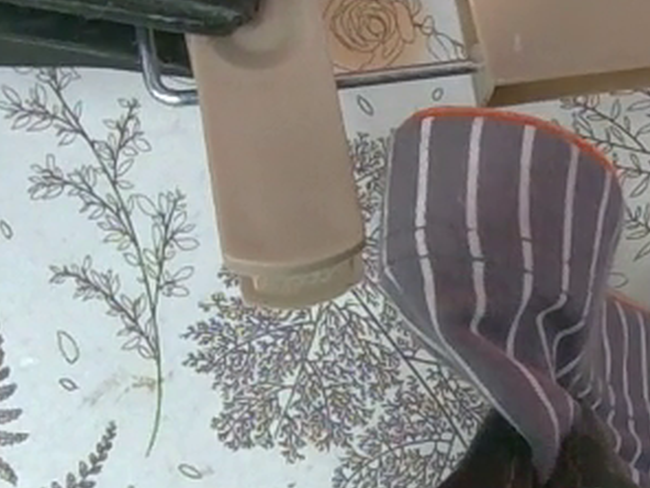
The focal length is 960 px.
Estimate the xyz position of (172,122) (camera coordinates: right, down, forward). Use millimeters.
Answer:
(-37, -31, 262)

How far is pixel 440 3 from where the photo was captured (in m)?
0.26

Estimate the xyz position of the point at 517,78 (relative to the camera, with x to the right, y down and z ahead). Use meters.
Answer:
(0.031, -0.027, 0.154)

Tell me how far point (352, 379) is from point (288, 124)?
11.0 cm

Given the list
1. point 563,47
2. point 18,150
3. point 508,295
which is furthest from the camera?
point 18,150

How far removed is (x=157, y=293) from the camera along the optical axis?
10.06 inches

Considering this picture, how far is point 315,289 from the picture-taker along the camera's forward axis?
5.97 inches

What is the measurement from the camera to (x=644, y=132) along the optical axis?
240 mm

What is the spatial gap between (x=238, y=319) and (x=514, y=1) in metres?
0.12

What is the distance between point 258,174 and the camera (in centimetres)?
14.4

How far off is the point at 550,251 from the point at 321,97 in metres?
0.04

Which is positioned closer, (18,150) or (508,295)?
(508,295)

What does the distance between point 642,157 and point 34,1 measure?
0.15 meters

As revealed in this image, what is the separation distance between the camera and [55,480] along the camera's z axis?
0.25 m

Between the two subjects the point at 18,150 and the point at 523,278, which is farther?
the point at 18,150

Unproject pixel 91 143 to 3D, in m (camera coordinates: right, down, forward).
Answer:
(-0.057, -0.025, 0.265)

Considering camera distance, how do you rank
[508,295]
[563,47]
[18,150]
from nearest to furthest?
[508,295] < [563,47] < [18,150]

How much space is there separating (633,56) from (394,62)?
10.6 cm

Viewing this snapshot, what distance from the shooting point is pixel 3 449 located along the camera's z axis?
256mm

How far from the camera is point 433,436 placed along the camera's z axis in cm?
23.7

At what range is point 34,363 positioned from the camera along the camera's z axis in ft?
0.85
